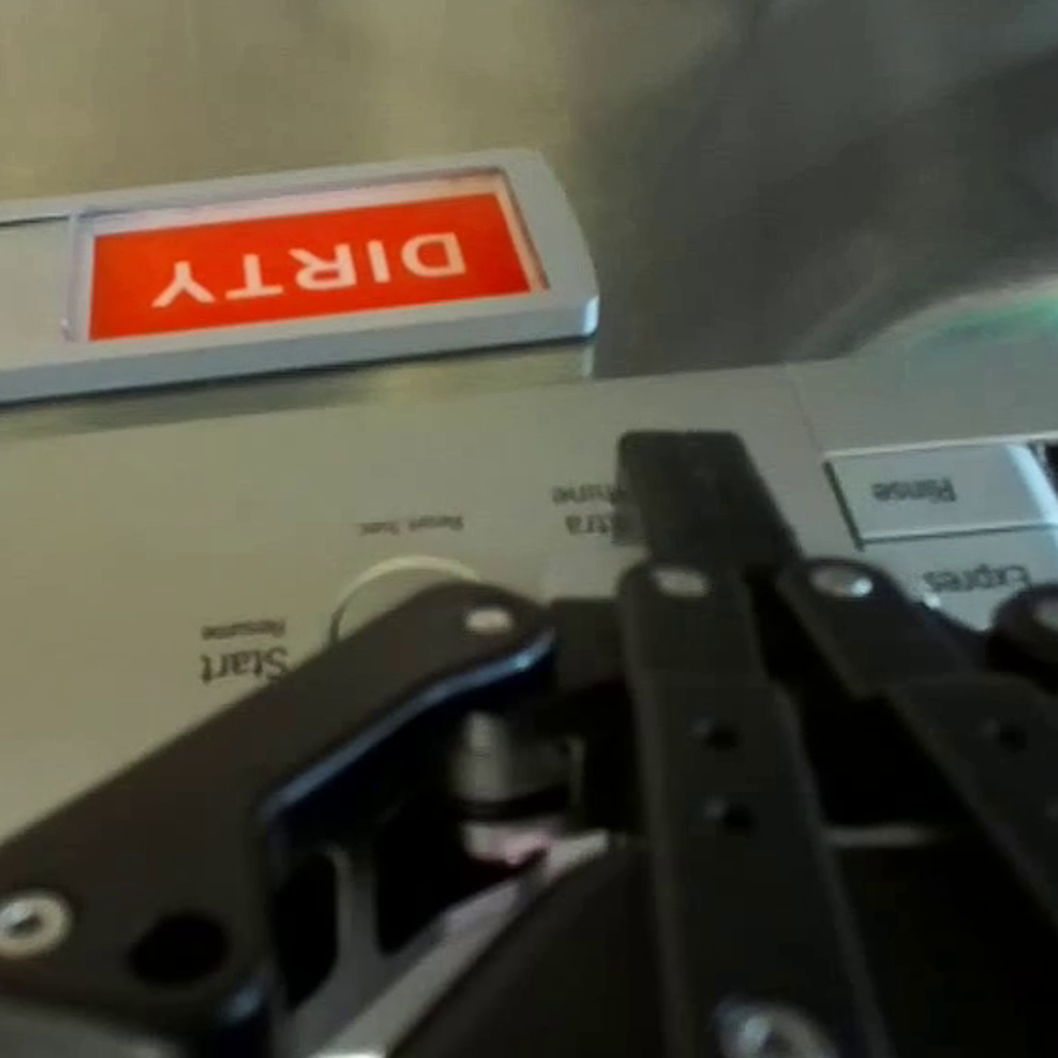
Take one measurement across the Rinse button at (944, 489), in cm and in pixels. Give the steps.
Actual size ≈ 2.9 cm
Edges: (840, 499), (1047, 481)
Apparent size = √((1047 - 840)² + (499 - 481)²) = 208 px
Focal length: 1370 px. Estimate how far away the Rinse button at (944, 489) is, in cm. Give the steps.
Depth = focal length × actual size / apparent size = 1370 × 2.9 / 208 = 19.1 cm
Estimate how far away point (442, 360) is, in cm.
22.5
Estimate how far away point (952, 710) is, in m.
0.10
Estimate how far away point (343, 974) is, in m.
0.10
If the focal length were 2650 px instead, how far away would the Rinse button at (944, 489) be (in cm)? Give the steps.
Depth = focal length × actual size / apparent size = 2650 × 2.9 / 208 = 36.9 cm
